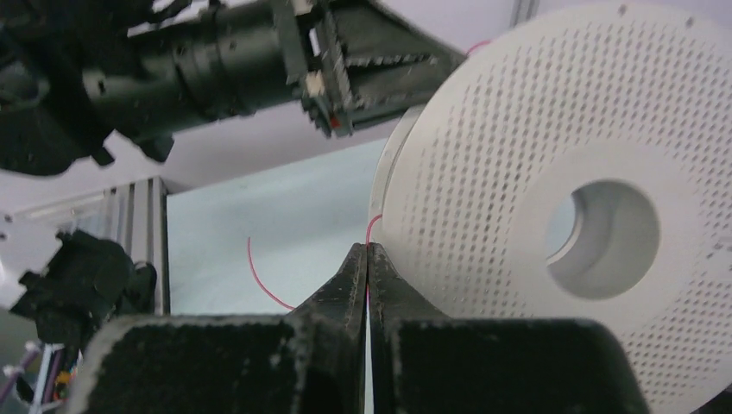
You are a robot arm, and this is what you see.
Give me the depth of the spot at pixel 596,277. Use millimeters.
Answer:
181 mm.
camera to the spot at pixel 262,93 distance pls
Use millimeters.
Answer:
202 mm.
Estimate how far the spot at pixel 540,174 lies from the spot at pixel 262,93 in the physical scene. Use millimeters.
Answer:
146 mm.
